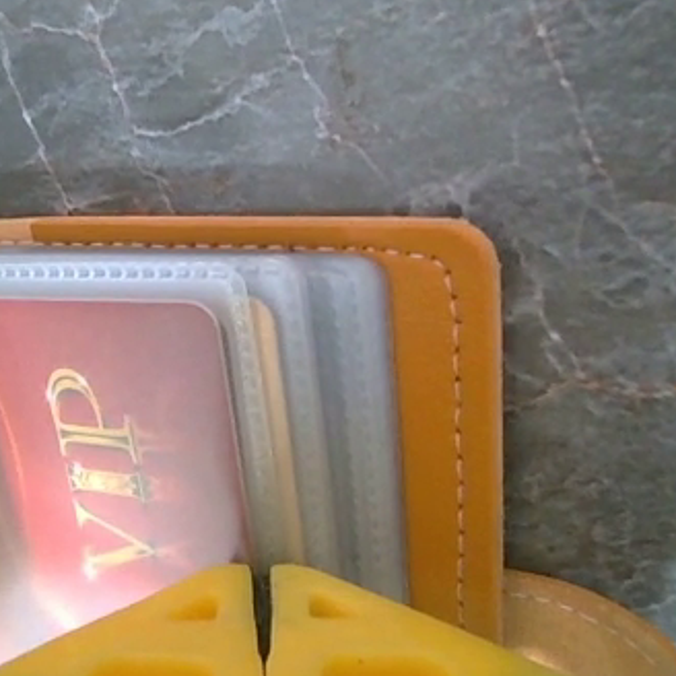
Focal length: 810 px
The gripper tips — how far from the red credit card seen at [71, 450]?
Measured from the fingertips, the red credit card seen at [71, 450] is 3.0 centimeters away.
